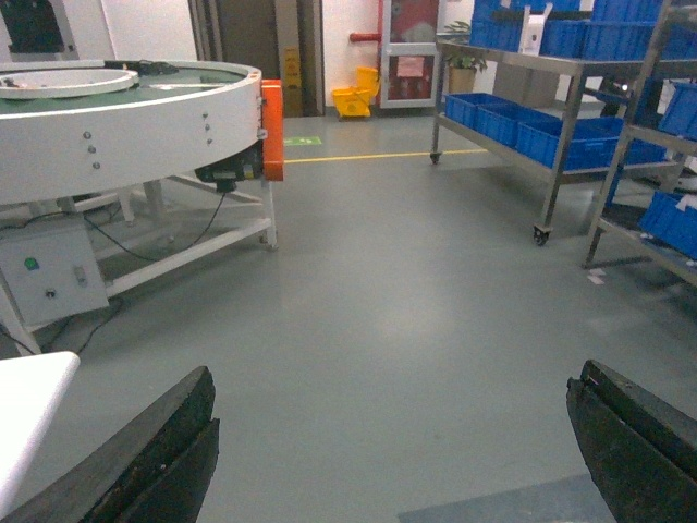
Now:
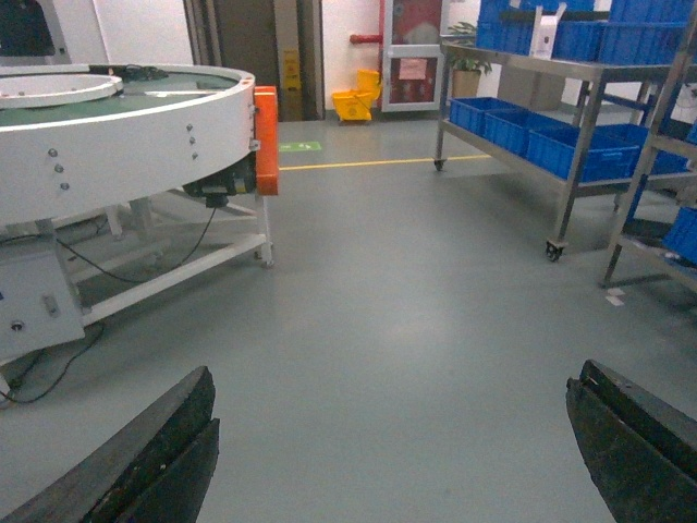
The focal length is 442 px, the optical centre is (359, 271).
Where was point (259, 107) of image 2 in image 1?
[266, 99]
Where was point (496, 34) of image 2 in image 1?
[488, 32]
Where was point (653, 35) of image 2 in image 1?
[630, 33]
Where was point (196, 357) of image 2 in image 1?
[206, 331]
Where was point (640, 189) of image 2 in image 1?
[618, 175]
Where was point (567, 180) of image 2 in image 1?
[553, 168]
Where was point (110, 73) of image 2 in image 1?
[124, 68]
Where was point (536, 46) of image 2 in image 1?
[524, 43]
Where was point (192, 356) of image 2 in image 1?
[202, 329]
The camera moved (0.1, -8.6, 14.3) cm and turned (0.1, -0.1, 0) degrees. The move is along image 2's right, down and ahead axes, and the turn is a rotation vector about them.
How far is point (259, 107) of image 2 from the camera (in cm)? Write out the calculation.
Same point in image 1: (266, 99)
Lens distortion: small
Without the rotation = (266, 99) rotated by (-0.1, 0.1, 0) degrees = (267, 100)
Disparity in x = 267 - 259 = 8 px, too small to triangulate
Depth ≈ 171.8 cm
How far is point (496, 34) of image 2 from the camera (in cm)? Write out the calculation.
Same point in image 1: (488, 32)
Lens distortion: small
Without the rotation = (488, 32) rotated by (-0.1, 0.1, 0) degrees = (489, 33)
Disparity in x = 489 - 496 = -7 px, too small to triangulate
Depth ≈ 269.7 cm
